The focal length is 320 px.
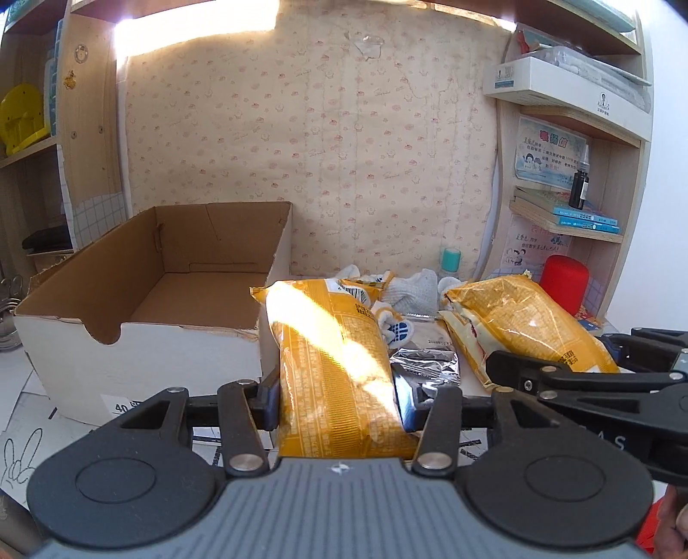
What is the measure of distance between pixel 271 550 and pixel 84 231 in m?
0.477

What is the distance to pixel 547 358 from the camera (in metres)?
0.135

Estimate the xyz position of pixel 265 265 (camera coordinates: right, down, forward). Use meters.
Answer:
(-0.115, -0.040, 0.486)

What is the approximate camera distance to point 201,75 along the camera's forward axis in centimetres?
34.8

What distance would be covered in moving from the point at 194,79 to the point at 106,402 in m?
0.421

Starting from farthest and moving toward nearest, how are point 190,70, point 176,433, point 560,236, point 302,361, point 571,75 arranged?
1. point 560,236
2. point 190,70
3. point 571,75
4. point 302,361
5. point 176,433

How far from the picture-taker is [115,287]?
1.090 ft

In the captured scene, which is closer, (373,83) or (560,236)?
(373,83)

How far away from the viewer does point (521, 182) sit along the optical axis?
40.6 cm

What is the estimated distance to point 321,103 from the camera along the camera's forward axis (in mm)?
375

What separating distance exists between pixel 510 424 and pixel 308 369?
0.076m

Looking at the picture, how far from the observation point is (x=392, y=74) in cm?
35.5

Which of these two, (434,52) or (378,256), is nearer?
(434,52)

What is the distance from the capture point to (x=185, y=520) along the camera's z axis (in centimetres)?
3.9

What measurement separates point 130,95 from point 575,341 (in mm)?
593

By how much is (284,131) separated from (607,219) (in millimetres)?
474

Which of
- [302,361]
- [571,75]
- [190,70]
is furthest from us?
[190,70]

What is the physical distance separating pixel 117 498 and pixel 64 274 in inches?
12.10

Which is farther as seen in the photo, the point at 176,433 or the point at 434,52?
the point at 434,52

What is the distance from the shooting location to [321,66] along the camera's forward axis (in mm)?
352

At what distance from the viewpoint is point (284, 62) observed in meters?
0.348

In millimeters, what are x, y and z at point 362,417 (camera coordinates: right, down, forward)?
(8, 44, 106)

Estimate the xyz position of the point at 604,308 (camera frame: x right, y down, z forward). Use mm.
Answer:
(425, 27, 383)
